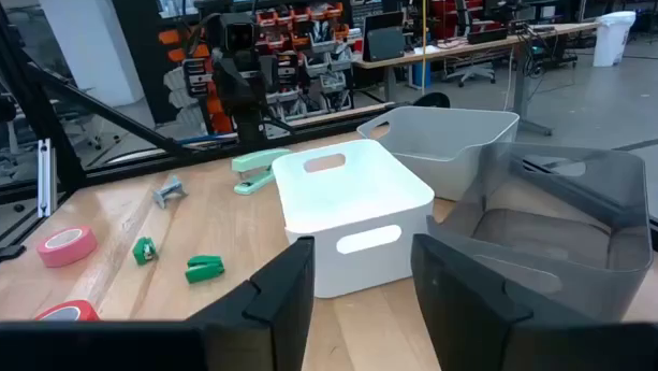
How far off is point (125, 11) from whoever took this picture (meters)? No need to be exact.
3.3 m

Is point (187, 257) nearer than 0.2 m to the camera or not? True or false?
false

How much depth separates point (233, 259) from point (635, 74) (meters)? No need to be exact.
3.0 m

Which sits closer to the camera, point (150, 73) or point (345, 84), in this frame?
point (345, 84)

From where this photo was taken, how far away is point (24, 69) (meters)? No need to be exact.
0.6 m

